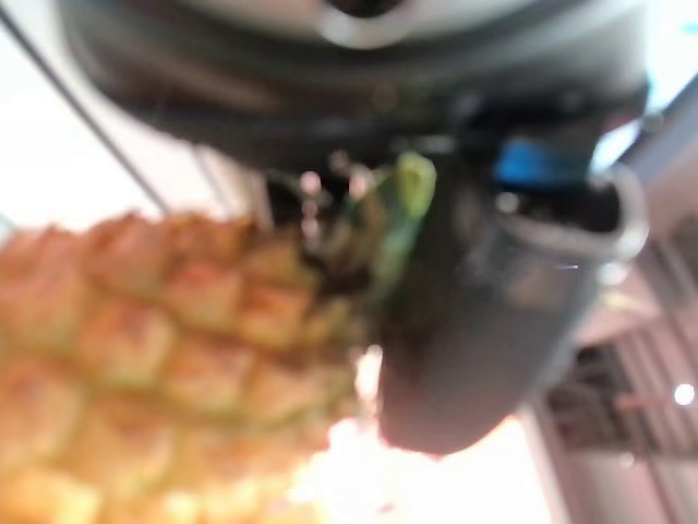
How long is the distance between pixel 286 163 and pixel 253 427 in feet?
0.180

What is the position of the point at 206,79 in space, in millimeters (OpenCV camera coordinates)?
(-22, -27, 46)

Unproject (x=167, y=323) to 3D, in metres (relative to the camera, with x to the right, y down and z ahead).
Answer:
(-0.037, 0.009, 0.062)

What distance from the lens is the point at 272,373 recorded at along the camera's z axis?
0.229 feet

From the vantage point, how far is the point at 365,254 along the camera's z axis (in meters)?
0.078

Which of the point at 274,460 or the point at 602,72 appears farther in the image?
the point at 274,460

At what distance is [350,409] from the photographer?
3.12 inches

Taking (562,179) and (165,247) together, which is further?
(165,247)

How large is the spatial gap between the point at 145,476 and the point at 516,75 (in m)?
0.088

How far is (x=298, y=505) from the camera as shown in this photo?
126mm

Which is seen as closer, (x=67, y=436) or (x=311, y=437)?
(x=67, y=436)

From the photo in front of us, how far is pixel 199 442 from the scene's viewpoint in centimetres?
6.4

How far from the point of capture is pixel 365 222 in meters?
0.078

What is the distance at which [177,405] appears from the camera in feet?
0.201

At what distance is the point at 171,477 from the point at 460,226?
2.71 inches

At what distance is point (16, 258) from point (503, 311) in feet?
0.288

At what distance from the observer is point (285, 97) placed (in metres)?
0.048

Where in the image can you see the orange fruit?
[143, 361]
